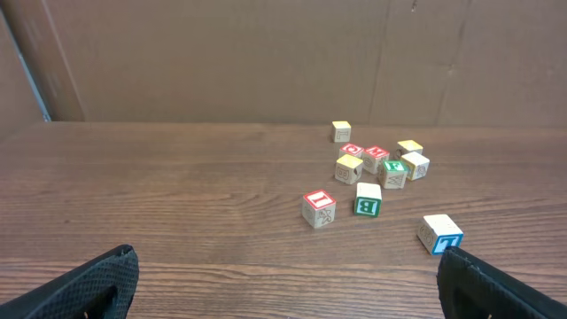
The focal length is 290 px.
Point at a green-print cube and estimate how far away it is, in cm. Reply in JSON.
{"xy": [368, 193], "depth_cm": 35.7}
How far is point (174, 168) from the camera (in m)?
0.459
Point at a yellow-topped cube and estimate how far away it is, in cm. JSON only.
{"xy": [349, 163], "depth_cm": 41.7}
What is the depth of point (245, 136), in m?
0.565
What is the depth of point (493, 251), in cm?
31.7
